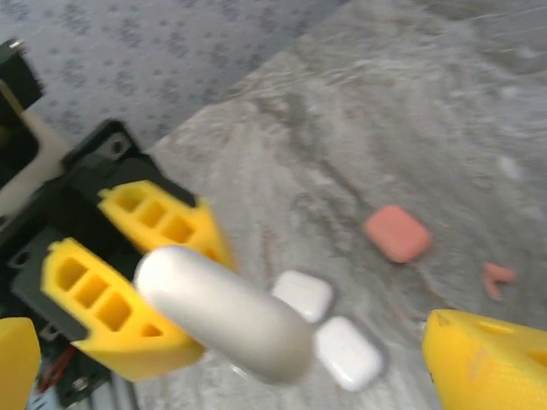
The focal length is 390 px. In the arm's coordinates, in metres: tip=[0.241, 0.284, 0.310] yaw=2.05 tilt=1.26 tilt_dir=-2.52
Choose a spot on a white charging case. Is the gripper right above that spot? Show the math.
White charging case: pixel (240, 322)
Spot straight below the gripper: (253, 355)
Error right in the picture ~ -0.002 m
Error up in the picture ~ 0.008 m
Picture right, in the arm's axes = (cos(yaw), sin(yaw)) = (cos(2.05), sin(2.05)) = (-0.461, 0.887)
Picture up, in the arm's axes = (-sin(yaw), cos(yaw)) = (-0.887, -0.461)
Move = error right * picture right + error up * picture up = -0.002 * (-0.461, 0.887) + 0.008 * (-0.887, -0.461) = (-0.006, -0.005) m
Target = tip + move = (0.241, 0.284) + (-0.006, -0.005) = (0.235, 0.279) m
Distance to move = sqrt((-0.006)**2 + (-0.005)**2) = 0.008 m
Lined up (within 0.02 m)? 0.008 < 0.02, so yes
